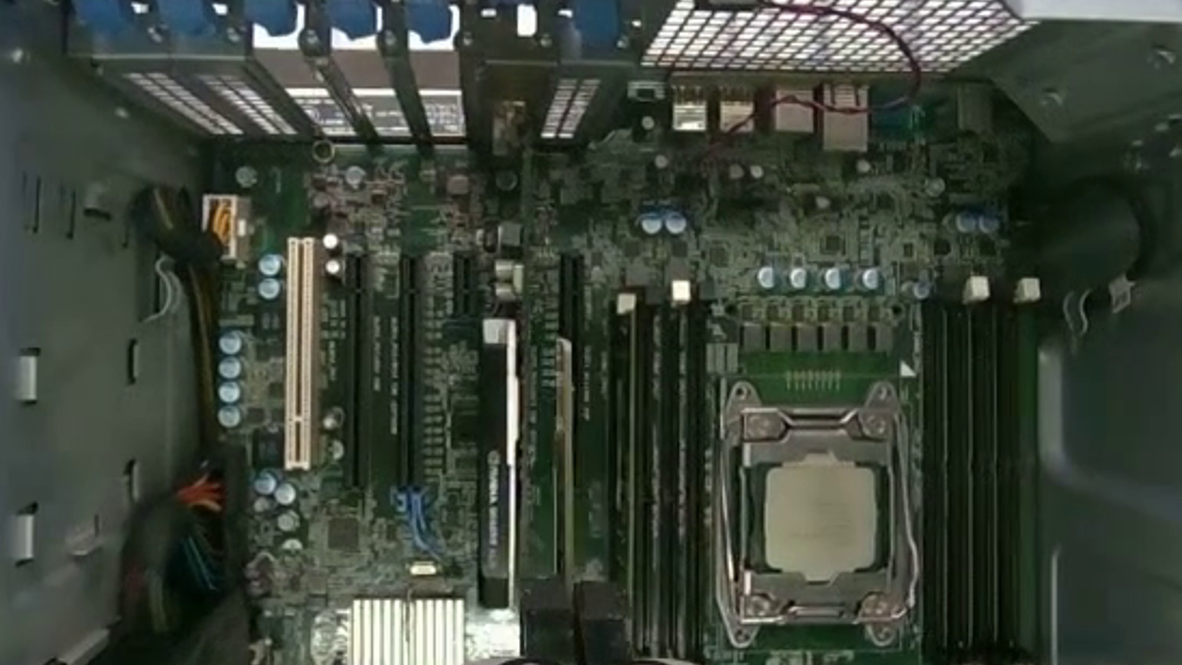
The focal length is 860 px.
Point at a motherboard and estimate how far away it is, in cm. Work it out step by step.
Location: (684, 365)
Opposite edges: (252, 472), (1027, 423)
Span in pixels = √((1027 − 252)² + (472 − 423)²) = 777 px
Actual span ≈ 30.3 cm
Depth = focal length × actual span ÷ span in pixels = 860 × 30.3 ÷ 777 = 33.5 cm
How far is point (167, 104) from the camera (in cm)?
27.0
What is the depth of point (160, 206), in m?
0.266
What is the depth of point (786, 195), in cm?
33.8
